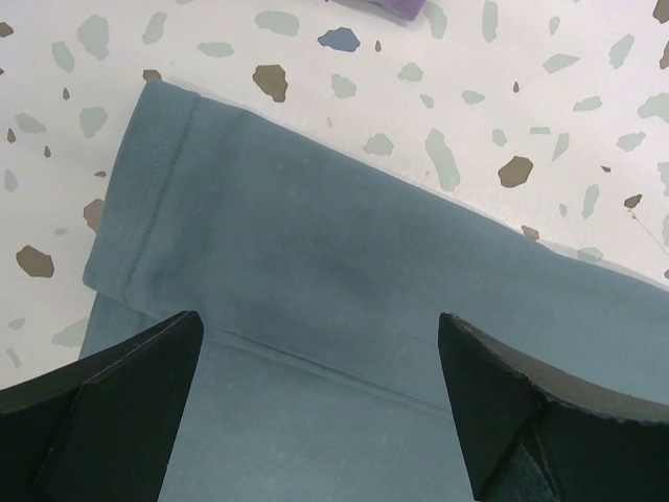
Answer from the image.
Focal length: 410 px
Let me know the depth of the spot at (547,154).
roughly 20.8cm
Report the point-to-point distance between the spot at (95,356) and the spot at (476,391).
roughly 9.8cm
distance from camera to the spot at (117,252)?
roughly 20.1cm
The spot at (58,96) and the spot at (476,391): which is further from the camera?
the spot at (58,96)
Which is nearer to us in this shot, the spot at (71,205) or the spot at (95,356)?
the spot at (95,356)
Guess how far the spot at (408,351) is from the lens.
roughly 21.7cm
